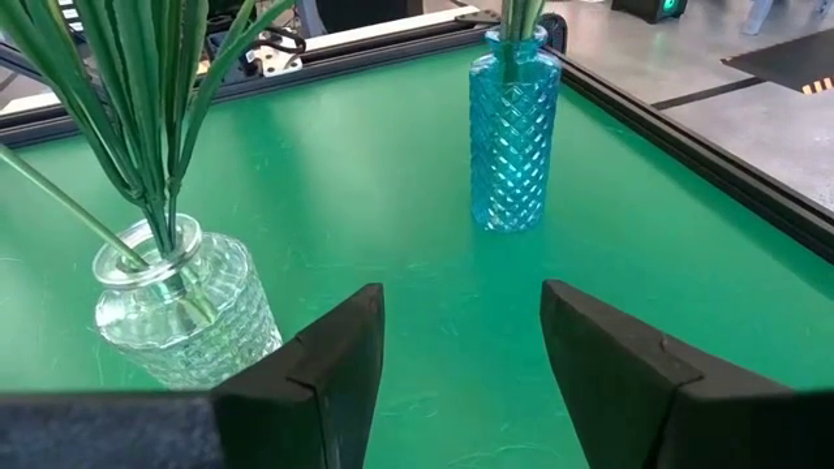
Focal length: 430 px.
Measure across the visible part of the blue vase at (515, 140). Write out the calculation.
Real size ≈ 12.6 cm
Edge pixels: (515, 43), (515, 231)
Size in the image = 231 - 43 = 188 px
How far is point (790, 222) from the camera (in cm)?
28.0
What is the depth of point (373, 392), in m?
0.092
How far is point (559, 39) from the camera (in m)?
0.559
